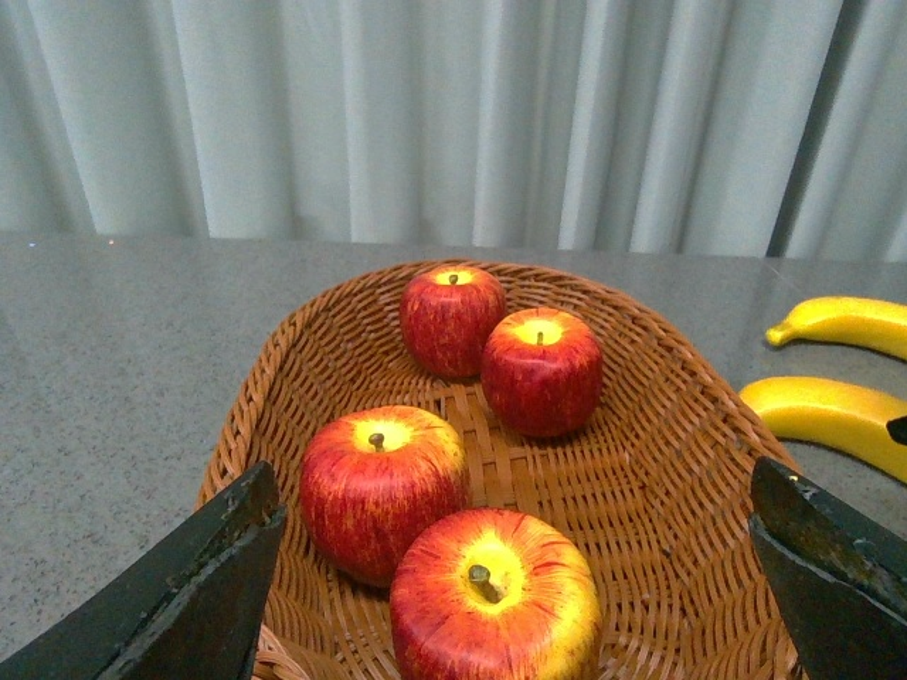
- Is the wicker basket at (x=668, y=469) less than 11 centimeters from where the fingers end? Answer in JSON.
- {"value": false}
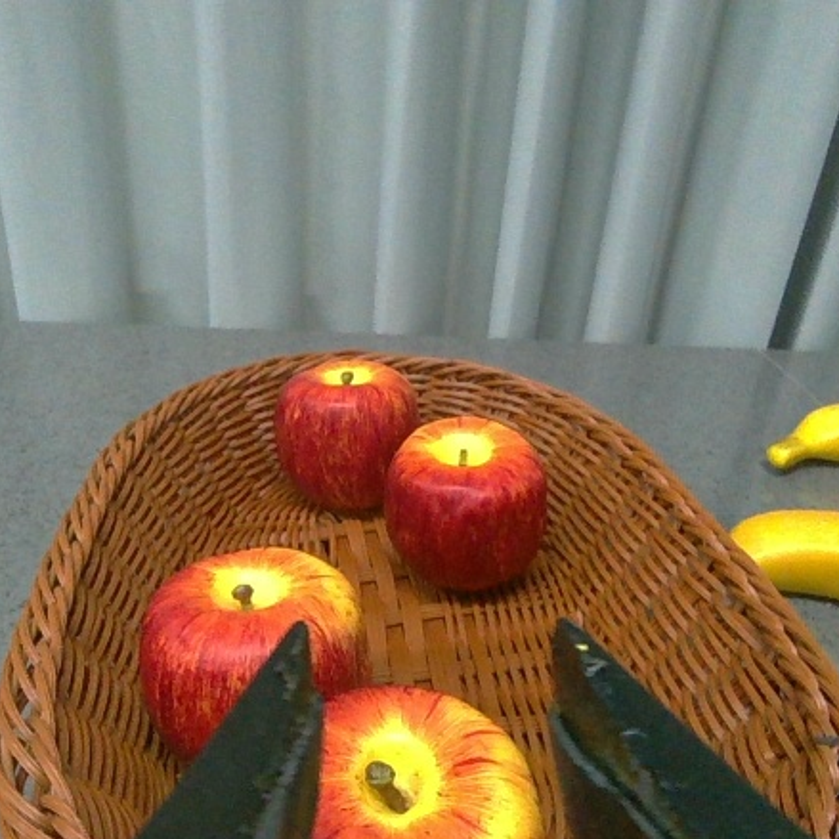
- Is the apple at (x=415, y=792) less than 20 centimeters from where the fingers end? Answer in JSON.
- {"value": true}
